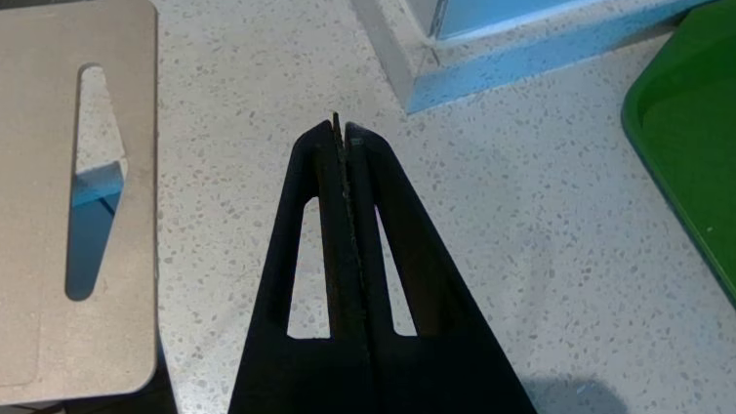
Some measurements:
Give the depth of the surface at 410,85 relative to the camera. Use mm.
362
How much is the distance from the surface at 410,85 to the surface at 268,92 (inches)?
3.3
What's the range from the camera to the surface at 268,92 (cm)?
37.7
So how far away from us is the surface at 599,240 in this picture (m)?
0.361
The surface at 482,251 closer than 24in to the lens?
Yes.
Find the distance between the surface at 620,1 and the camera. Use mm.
386
